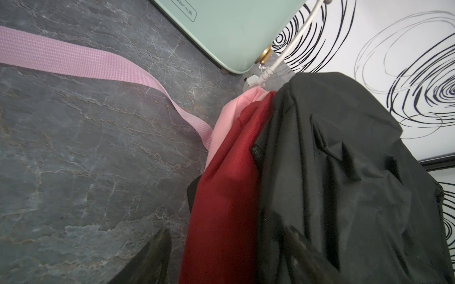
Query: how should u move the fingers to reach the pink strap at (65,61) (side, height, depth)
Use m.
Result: left: 0.149 / up: 0.085 / forward: 0.101
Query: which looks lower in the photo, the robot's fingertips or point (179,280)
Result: point (179,280)
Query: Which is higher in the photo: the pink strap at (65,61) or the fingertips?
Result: the pink strap at (65,61)
